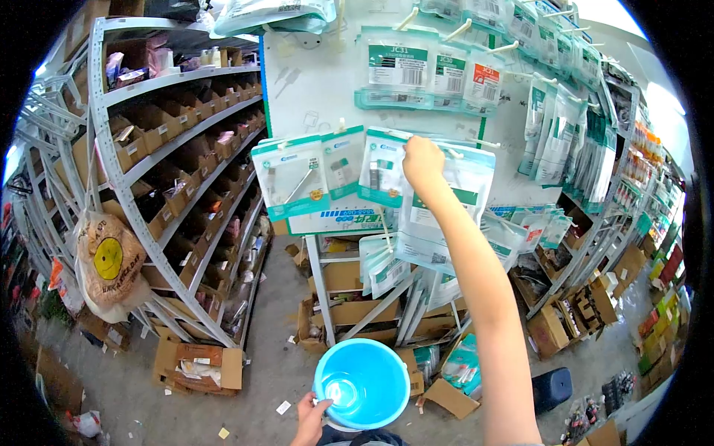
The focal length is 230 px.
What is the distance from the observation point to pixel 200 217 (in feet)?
3.427

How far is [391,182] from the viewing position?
0.422 metres

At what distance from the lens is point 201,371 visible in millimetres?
1079

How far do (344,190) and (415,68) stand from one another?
272 millimetres

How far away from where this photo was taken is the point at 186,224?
890mm

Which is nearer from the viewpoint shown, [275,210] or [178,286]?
[275,210]

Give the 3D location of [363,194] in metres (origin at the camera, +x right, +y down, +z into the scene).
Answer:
(0.023, -0.072, 0.445)

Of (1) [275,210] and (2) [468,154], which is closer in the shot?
(2) [468,154]

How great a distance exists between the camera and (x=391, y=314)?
1055 millimetres

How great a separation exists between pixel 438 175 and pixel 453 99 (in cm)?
18.3

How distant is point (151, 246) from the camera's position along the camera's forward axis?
0.614m

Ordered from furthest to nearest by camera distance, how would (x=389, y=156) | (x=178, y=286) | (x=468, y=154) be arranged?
(x=178, y=286)
(x=389, y=156)
(x=468, y=154)

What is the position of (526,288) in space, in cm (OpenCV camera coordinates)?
(158.0, 51.1, 156.9)

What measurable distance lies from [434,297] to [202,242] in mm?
1114

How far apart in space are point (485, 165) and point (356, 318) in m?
0.867

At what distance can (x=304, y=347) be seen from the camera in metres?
1.458

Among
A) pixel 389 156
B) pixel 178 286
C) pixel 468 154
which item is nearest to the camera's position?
pixel 468 154

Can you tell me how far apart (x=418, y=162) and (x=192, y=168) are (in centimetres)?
113.0

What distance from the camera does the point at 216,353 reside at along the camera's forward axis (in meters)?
1.150

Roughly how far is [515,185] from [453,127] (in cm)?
30.7

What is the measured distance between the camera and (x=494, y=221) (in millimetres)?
530

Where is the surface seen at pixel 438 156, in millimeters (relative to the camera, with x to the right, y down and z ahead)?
(130, -112, 312)
